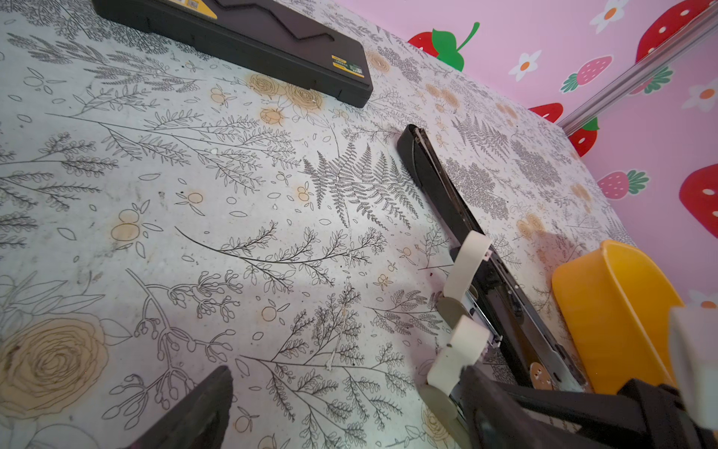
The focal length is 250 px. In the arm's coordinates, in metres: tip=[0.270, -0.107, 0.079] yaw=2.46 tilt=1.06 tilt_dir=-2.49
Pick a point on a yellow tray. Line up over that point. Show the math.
Yellow tray: at (617, 296)
Going straight down, the gripper lands at: (297, 388)
Gap right in the picture ≈ 0.300 m
Gap up in the picture ≈ 0.075 m
Picture right, in the arm's axes = (cos(yaw), sin(yaw)) = (cos(2.46), sin(2.46)) = (-0.777, 0.630)
Picture up, in the arm's axes = (-sin(yaw), cos(yaw)) = (-0.630, -0.777)
Move = gap right × picture right + gap up × picture up = 0.300 × (-0.777, 0.630) + 0.075 × (-0.630, -0.777) = (-0.280, 0.131) m
Goal = tip + move = (0.270, -0.107) + (-0.280, 0.131) = (-0.010, 0.024) m
Length of the move = √((-0.280)² + 0.131²) = 0.309 m
Lined up before moving (within 0.02 m)? 0.309 ≥ 0.02, so no
